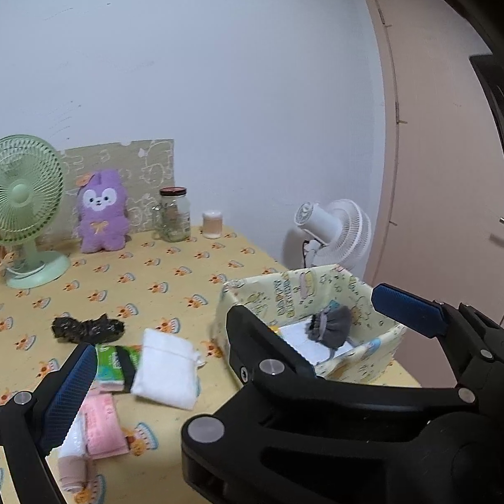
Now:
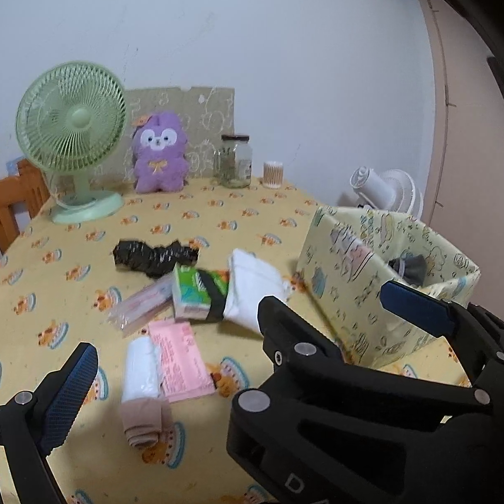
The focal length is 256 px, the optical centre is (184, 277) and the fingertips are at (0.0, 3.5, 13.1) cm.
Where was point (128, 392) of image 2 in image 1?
[62, 450]
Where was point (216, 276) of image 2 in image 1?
[133, 352]
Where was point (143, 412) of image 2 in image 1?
[72, 466]
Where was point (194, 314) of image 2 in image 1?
[111, 388]
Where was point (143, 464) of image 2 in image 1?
out of view
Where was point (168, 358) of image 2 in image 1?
[92, 424]
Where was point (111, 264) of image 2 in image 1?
[51, 336]
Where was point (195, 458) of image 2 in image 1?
[113, 501]
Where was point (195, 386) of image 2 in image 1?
[113, 447]
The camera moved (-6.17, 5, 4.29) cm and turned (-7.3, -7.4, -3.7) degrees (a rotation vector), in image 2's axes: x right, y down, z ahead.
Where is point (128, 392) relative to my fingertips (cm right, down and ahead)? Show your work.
In image 1: (62, 450)
Lens distortion: too large to triangulate
Depth by eye ≈ 17.7 cm
Right of the camera ≈ -4.2 cm
Down from the camera ≈ 8.8 cm
From the fingertips = (right, down, depth) - fingertips = (-4.2, 8.8, 17.7) - (0.0, 3.5, 13.1) = (-4.2, 5.3, 4.6) cm
If I closed now, would that point be between the fingertips? no
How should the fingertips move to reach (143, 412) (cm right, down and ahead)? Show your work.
In image 1: (72, 466)
Lens distortion: too large to triangulate
Depth by eye ≈ 15.8 cm
Right of the camera ≈ -2.8 cm
Down from the camera ≈ 9.3 cm
From the fingertips = (right, down, depth) - fingertips = (-2.8, 9.3, 15.8) - (0.0, 3.5, 13.1) = (-2.8, 5.8, 2.7) cm
If I closed now, would that point be between the fingertips? no
